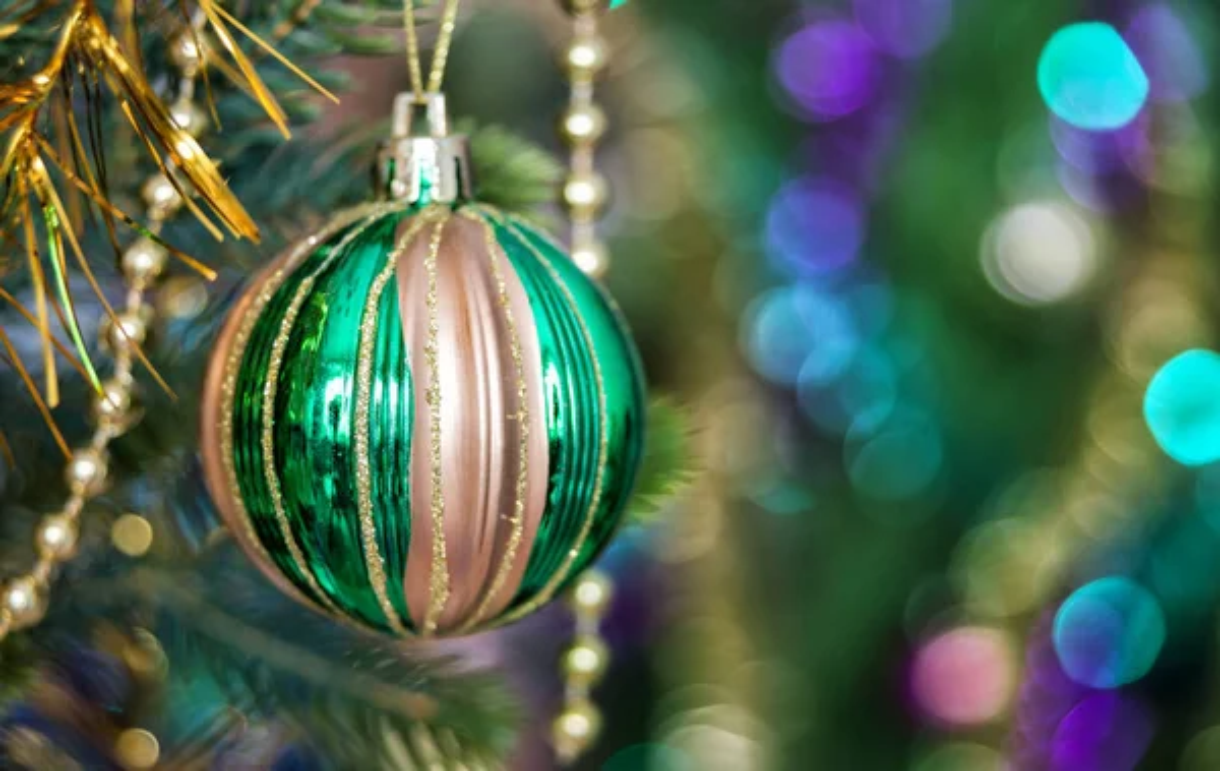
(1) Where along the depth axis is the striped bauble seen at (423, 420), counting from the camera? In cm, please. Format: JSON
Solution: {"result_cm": 24.4}
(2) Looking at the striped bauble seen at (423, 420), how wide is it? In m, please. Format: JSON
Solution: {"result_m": 0.060}
